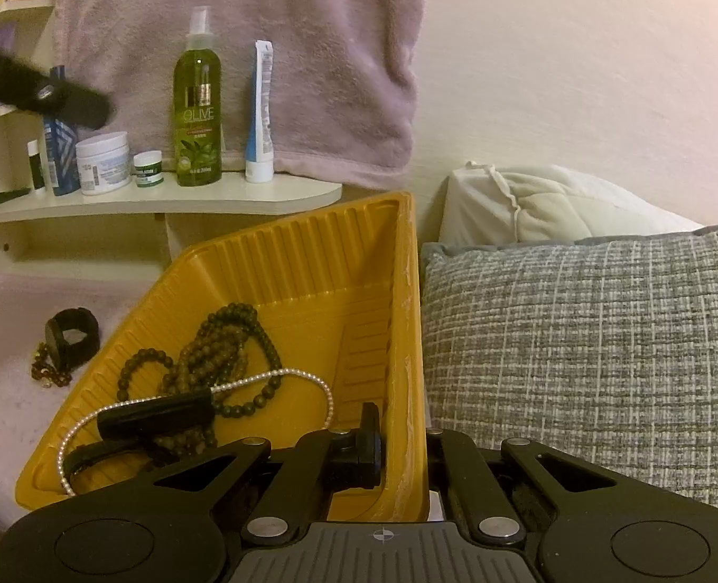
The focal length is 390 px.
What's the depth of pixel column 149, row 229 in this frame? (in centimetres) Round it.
43 centimetres
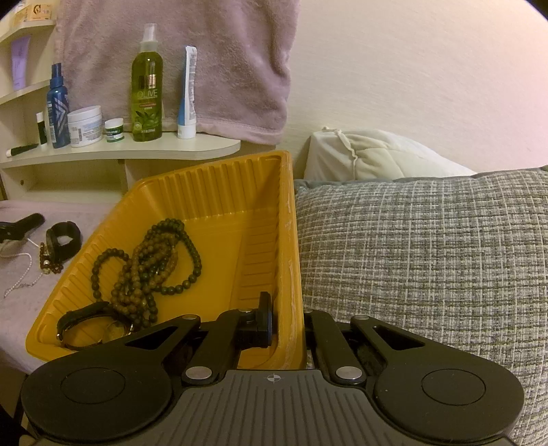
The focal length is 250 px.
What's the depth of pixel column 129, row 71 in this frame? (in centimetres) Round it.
28 centimetres
